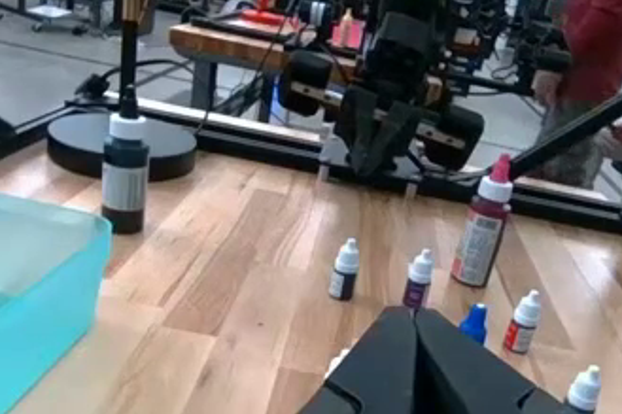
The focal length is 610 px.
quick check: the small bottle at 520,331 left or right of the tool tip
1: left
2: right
2
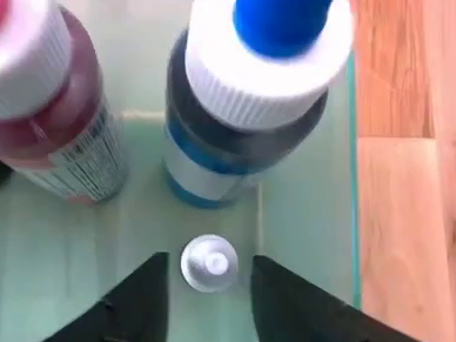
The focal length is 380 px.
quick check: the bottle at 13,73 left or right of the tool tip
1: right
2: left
2
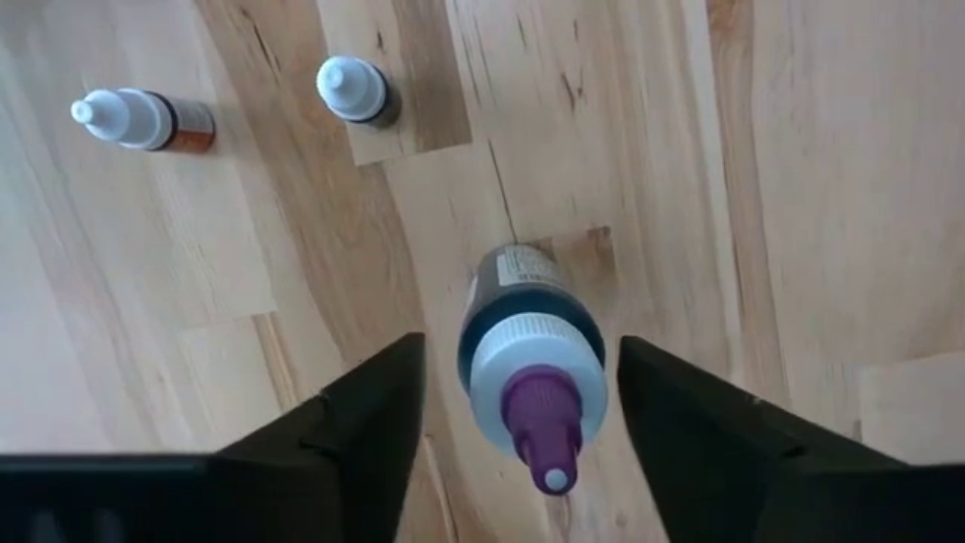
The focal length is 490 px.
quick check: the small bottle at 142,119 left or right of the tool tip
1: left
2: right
1
